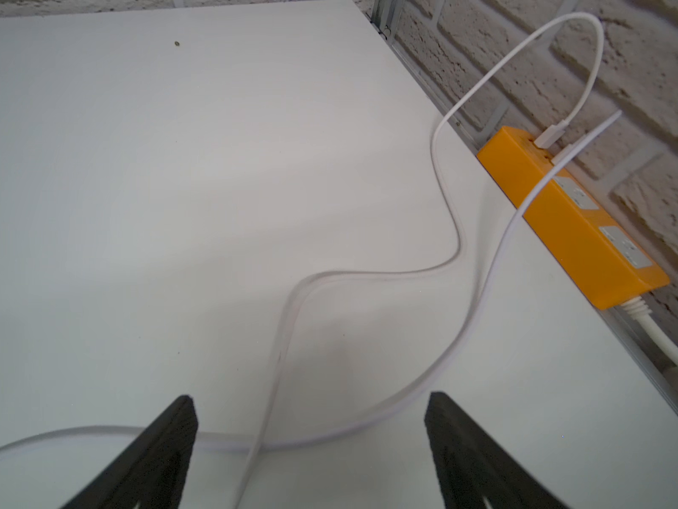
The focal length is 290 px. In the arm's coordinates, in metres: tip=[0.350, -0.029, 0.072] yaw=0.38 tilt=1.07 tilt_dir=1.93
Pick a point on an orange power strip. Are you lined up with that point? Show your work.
Orange power strip: pixel (572, 219)
Going straight down, the gripper lands at: (310, 430)
Offset right in the image ≈ 0.195 m
Offset up in the image ≈ 0.131 m
Image right, in the arm's axes = (cos(yaw), sin(yaw)) = (cos(0.38), sin(0.38)) = (0.929, 0.371)
Image up, in the arm's axes = (-sin(yaw), cos(yaw)) = (-0.371, 0.929)
Move = offset right × image right + offset up × image up = 0.195 × (0.929, 0.371) + 0.131 × (-0.371, 0.929) = (0.133, 0.194) m
Goal = tip + move = (0.350, -0.029) + (0.133, 0.194) = (0.483, 0.165) m
Length of the move = √(0.133² + 0.194²) = 0.235 m
Lined up (within 0.02 m)? 0.235 ≥ 0.02, so no
